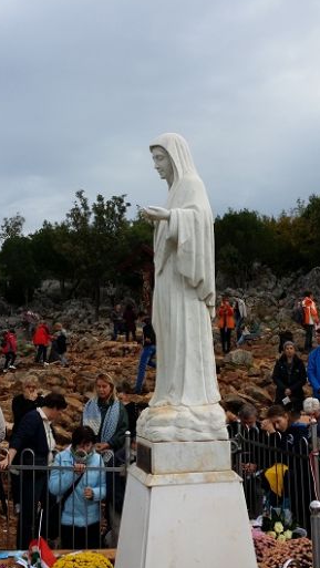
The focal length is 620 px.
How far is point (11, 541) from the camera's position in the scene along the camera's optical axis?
24.5 feet

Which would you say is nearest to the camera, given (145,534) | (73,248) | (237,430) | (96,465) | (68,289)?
(145,534)

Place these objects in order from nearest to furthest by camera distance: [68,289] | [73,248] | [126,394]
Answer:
[126,394], [73,248], [68,289]

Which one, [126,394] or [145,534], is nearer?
[145,534]

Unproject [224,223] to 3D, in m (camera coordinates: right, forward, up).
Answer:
(5.36, 51.67, 5.08)

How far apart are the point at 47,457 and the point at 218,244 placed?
4749 cm

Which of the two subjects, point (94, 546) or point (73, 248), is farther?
point (73, 248)

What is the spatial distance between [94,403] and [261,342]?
1804 cm

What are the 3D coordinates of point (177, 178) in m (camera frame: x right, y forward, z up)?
(0.13, 4.71, 0.80)

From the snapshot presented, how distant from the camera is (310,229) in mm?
51469

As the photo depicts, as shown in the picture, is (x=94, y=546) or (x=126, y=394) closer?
(x=94, y=546)

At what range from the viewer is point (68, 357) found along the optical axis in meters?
24.1

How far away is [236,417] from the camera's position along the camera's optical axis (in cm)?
832

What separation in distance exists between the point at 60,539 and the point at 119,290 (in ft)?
150

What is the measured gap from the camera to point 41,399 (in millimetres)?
7983

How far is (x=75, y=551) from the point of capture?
5.37 meters

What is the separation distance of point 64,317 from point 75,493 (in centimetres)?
4067

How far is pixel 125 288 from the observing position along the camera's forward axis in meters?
52.2

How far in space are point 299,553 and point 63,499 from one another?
2.50 meters

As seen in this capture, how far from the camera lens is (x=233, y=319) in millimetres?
20508

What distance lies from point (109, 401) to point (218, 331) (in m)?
17.8

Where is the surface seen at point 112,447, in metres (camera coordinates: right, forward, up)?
(-0.50, 6.43, -1.72)

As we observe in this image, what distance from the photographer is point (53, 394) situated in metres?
6.39
